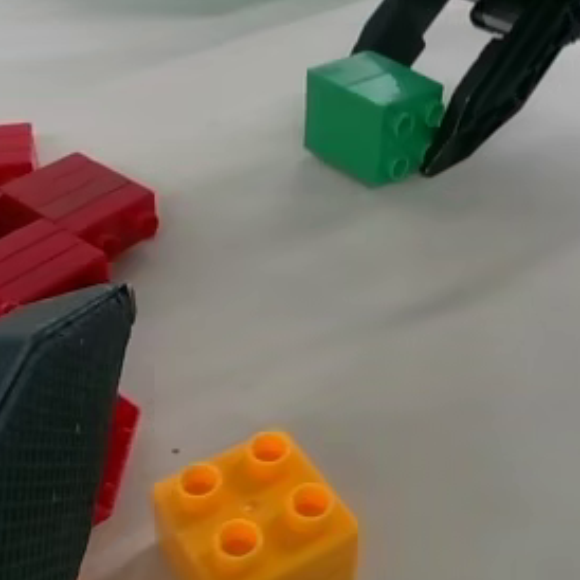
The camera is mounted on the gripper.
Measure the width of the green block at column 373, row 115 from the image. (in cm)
Around 4.8 cm across.
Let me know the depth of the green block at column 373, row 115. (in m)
The depth is 0.278 m.
